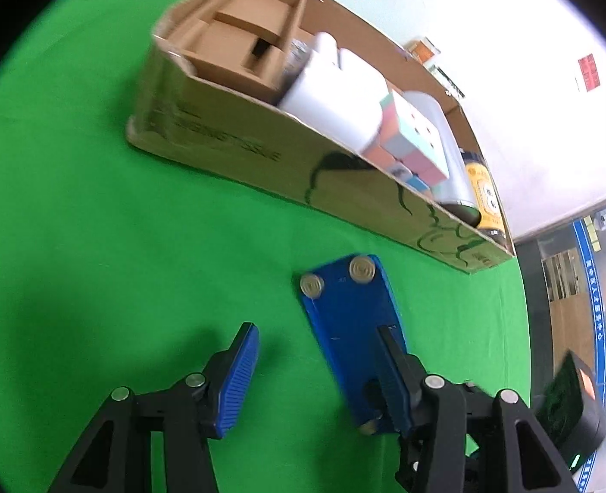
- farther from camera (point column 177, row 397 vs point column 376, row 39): point column 376, row 39
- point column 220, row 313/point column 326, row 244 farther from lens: point column 326, row 244
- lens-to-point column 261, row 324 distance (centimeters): 15.9
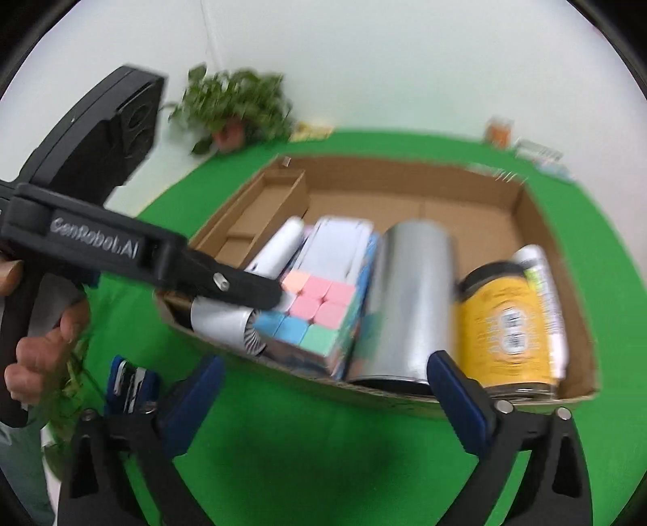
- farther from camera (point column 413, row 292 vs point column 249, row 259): point column 249, row 259
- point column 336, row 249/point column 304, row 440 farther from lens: point column 336, row 249
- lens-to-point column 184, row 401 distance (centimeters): 7.0
